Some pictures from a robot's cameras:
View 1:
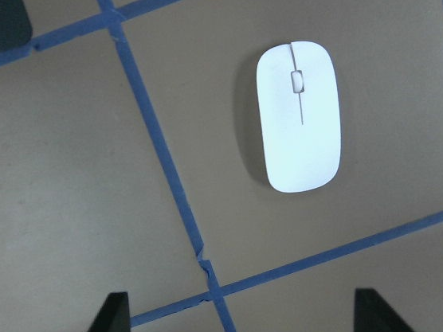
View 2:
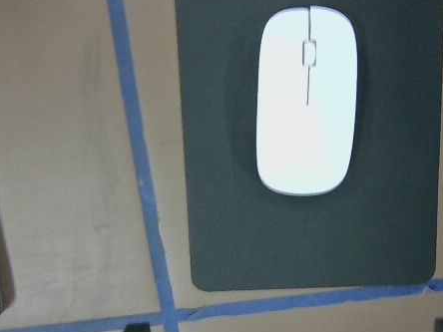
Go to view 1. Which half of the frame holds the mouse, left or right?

right

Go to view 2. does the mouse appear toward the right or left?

right

